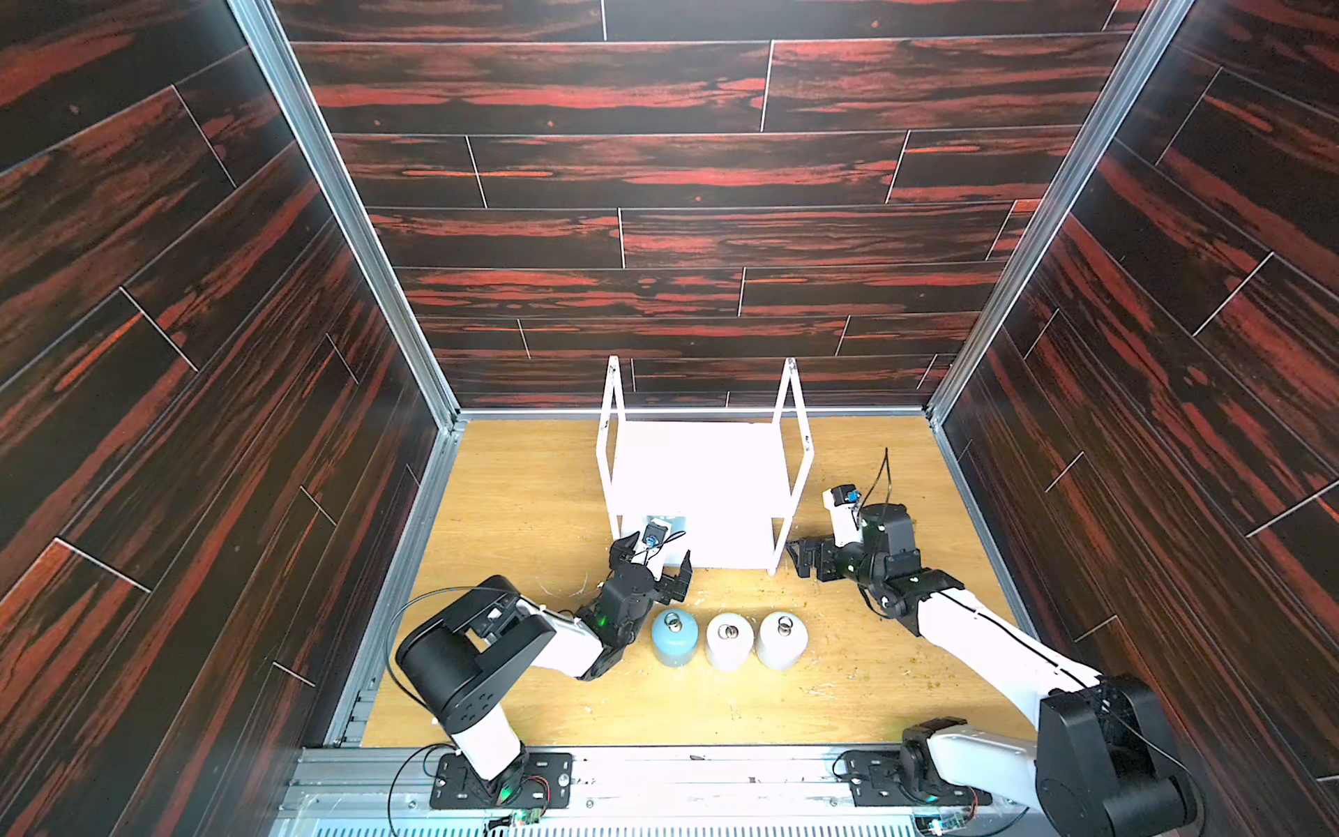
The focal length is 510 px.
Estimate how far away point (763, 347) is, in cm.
109.9
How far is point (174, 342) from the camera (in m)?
0.575
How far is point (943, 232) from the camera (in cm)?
90.8
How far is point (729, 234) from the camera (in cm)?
90.3
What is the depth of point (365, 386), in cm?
93.8
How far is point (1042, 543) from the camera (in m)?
0.916
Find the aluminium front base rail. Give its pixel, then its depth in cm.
(315, 792), 74.3 cm
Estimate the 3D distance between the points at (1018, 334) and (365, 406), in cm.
126.1
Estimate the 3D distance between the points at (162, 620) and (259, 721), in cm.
22.3
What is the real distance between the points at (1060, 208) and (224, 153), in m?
1.234
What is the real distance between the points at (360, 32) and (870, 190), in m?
0.779
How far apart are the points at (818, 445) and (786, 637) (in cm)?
49.8
